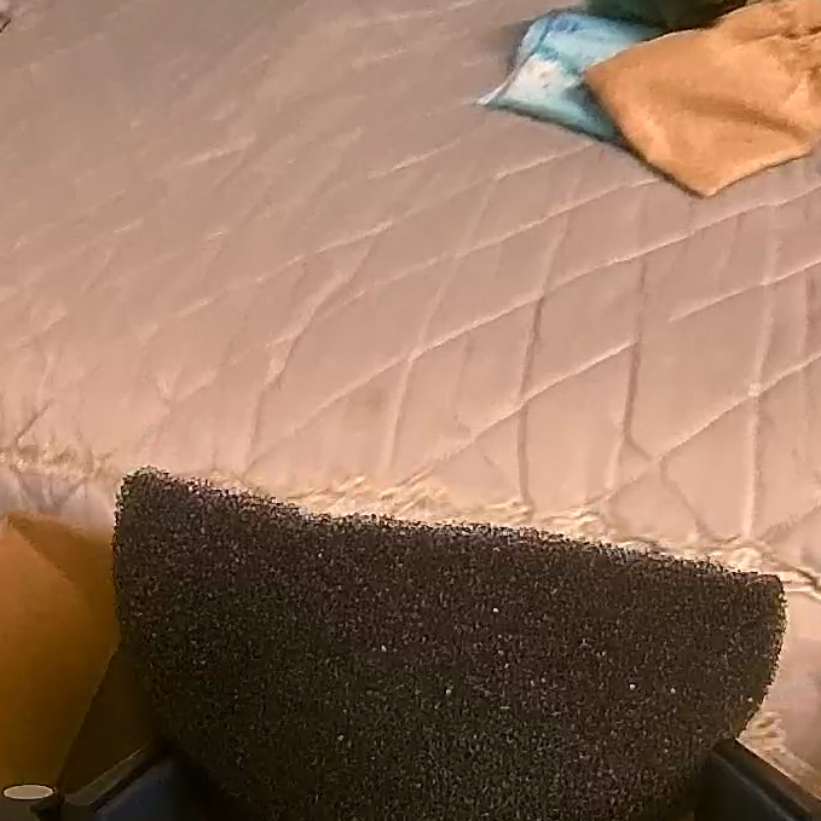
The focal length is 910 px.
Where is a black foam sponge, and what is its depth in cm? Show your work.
Pixel: (464, 722)
Edges: (144, 676), (702, 764)
Span in the image = √((702 - 144)² + (764 - 676)²) = 565 px
Actual span ≈ 8.5 cm
Distance from the camera = focal length · actual span / span in the image = 910 · 8.5 / 565 = 13.7 cm
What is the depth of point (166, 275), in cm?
38.4
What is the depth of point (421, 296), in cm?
35.0
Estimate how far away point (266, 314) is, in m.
0.358
